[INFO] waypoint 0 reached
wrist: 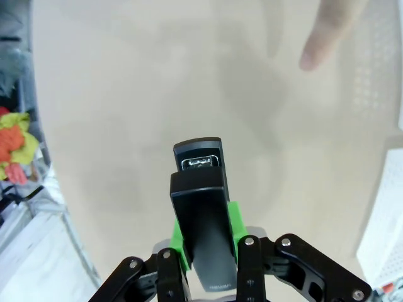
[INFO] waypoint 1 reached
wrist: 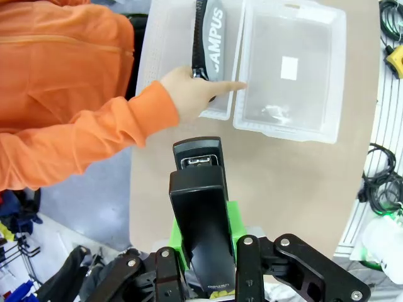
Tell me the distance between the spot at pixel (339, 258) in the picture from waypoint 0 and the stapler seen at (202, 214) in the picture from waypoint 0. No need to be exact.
about 34 cm
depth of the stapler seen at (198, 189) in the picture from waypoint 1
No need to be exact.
about 11 cm
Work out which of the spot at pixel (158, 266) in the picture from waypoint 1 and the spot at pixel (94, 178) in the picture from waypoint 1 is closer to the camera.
the spot at pixel (158, 266) in the picture from waypoint 1
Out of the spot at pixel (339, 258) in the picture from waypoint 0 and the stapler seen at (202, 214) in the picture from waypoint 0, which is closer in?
the stapler seen at (202, 214) in the picture from waypoint 0
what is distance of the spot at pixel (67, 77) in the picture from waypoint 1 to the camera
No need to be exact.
about 43 cm
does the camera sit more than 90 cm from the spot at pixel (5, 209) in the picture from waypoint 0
yes
